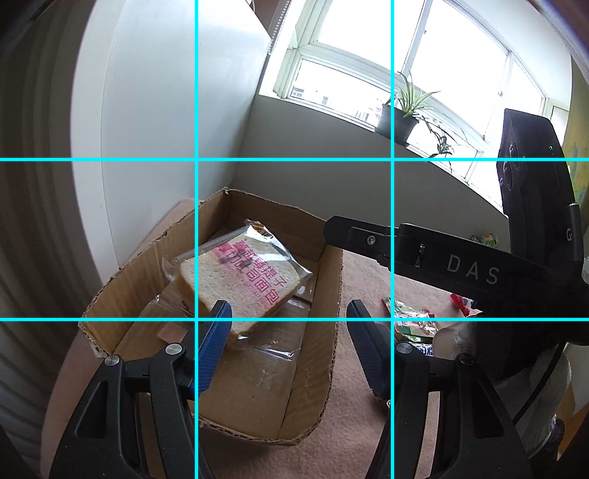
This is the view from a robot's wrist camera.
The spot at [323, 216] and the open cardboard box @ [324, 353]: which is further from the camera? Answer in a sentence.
Given the spot at [323, 216] and the open cardboard box @ [324, 353], the farther one from the lens is the spot at [323, 216].
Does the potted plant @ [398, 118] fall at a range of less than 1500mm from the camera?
yes
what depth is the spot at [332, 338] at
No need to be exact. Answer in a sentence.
The distance between the camera and the spot at [332, 338] comes out to 157mm.
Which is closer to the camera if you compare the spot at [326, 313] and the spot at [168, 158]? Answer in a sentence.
When the spot at [326, 313] and the spot at [168, 158] are compared by distance to the camera, the closer is the spot at [326, 313].
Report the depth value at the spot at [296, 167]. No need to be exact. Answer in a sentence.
From the look of it, the spot at [296, 167] is 743mm from the camera.
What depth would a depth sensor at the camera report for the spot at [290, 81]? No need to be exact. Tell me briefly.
The scene depth at the spot at [290, 81] is 1130mm.
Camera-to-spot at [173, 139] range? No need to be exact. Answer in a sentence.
From the look of it, the spot at [173, 139] is 263mm from the camera.
